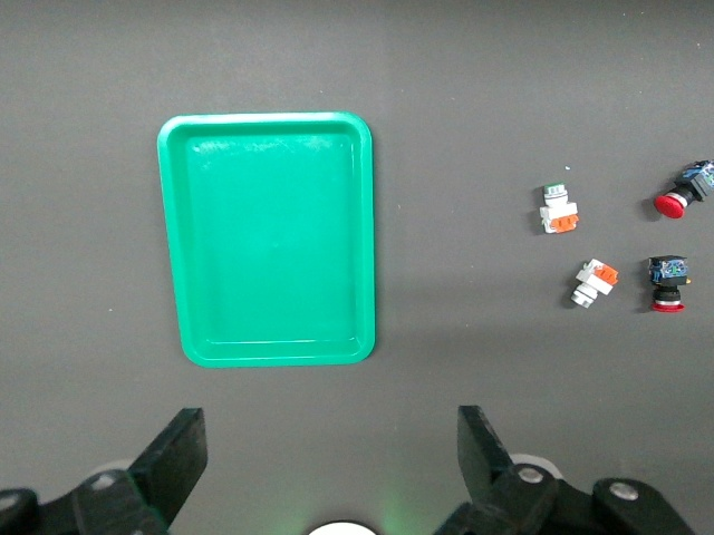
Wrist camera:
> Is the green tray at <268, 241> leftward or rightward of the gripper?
left
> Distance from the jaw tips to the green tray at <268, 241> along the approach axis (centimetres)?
42.8cm
